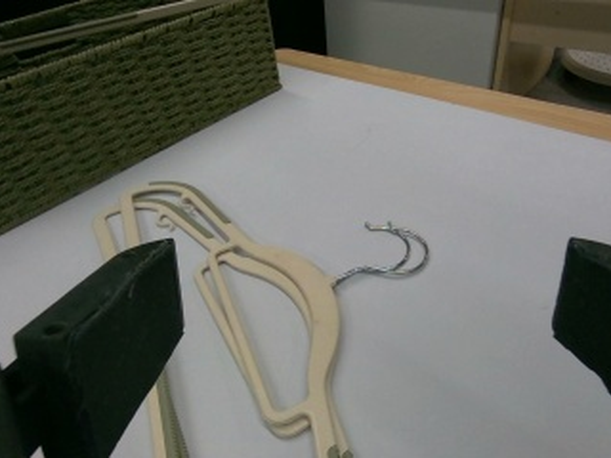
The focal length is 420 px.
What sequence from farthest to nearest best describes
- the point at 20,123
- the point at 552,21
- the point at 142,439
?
the point at 552,21, the point at 20,123, the point at 142,439

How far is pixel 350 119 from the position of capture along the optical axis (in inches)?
18.72

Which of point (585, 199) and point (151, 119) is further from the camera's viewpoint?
point (151, 119)

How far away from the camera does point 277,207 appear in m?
0.37

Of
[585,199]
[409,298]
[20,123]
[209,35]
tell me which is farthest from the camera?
[209,35]

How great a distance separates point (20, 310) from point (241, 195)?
0.19 meters

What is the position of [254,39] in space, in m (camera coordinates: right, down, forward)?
(-0.061, -0.232, 0.509)

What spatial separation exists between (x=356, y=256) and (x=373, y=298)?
0.138 feet

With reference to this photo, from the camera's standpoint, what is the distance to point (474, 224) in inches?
12.49

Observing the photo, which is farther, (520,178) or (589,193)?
(520,178)

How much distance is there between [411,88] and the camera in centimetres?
55.1

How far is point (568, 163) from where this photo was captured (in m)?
0.36

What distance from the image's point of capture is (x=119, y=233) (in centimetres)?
37.8

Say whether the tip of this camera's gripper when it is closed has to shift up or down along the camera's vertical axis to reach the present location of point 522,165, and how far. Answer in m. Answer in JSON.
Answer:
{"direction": "up", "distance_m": 0.064}

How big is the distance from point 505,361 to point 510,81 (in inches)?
61.73

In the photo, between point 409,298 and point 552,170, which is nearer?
point 409,298

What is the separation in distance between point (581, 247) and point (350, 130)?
0.39m

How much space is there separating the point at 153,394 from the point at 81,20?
56.6cm

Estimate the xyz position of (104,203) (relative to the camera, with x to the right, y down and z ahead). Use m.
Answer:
(-0.196, -0.025, 0.417)

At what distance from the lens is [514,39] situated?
1.35 metres

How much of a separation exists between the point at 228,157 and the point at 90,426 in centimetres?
40.2

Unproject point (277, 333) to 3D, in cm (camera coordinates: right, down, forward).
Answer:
(-1.8, 6.8, 27.2)

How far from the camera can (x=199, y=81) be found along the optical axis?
1.574 ft

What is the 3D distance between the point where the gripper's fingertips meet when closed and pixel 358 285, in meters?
0.18

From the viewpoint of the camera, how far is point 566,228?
300 millimetres

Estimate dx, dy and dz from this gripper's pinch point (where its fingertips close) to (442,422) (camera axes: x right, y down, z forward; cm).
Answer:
(5.6, 9.5, 10.0)

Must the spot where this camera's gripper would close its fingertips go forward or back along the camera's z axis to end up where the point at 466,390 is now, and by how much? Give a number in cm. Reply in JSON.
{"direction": "forward", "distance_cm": 11.1}
